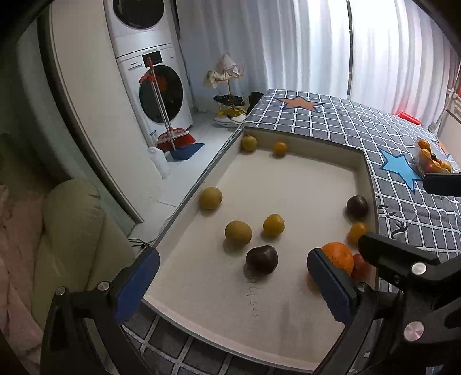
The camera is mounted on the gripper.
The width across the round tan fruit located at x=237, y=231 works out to 27 millimetres.
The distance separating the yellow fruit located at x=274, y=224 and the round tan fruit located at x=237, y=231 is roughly 36 millimetres.
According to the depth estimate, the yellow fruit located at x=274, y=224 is 170 millimetres from the camera.
